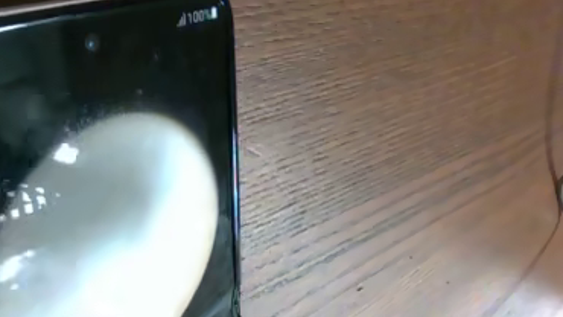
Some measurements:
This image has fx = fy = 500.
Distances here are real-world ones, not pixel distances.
Judging from the image, how far is the spot at (190, 108) from the spot at (376, 279)?
Answer: 136 millimeters
How far does the camera sit from the spot at (5, 140)?
Answer: It's about 68 millimeters away.
farther from camera: the spot at (210, 28) than the spot at (367, 304)? Answer yes or no.
Answer: no
Which is farther out, the spot at (501, 23) or the spot at (190, 108)?
Answer: Probably the spot at (501, 23).
Report the depth value at the spot at (376, 279).
Answer: It's 202 millimeters away.
Kindly provide the distance between the spot at (5, 140) and the spot at (210, 28).
Answer: It's about 42 millimeters.
Work out how far the spot at (469, 22) is from the camera's viewpoint.
Answer: I'd estimate 193 millimeters.
